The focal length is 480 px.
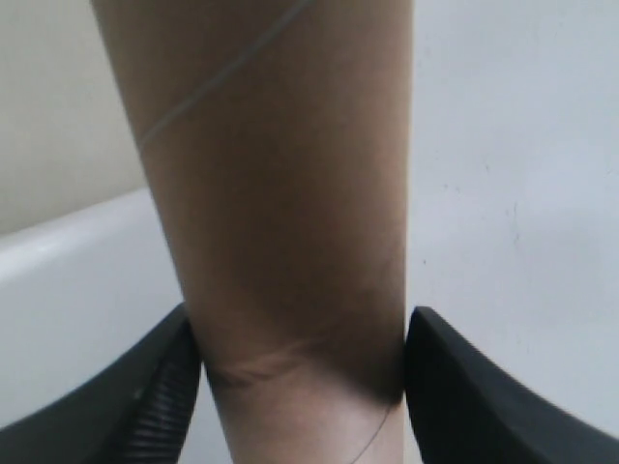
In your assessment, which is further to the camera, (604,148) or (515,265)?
(515,265)

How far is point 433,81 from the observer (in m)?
0.414

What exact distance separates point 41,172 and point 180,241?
0.672 ft

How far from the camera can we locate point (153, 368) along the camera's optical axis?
0.275ft

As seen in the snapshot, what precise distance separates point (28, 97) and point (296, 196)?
0.797 ft

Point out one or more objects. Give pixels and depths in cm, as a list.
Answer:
- tray [77, 309]: 24.2 cm
- brown tube [280, 193]: 7.4 cm

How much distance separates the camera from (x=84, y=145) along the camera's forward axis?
0.276m

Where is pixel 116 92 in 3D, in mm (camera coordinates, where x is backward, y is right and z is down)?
(-306, -122, -77)

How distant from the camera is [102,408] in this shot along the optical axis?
2.84 inches

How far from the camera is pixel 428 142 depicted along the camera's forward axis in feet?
1.407

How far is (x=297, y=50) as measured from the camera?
0.214ft

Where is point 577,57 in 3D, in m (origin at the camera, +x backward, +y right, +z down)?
(-0.358, 0.201, -0.115)

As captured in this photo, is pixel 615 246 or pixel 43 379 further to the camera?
pixel 615 246

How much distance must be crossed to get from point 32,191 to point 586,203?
1.257 feet

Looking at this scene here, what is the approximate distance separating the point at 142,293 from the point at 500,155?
11.86 inches

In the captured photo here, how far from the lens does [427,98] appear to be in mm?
420

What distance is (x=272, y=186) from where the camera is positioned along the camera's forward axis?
0.073 m

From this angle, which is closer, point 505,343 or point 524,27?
point 524,27
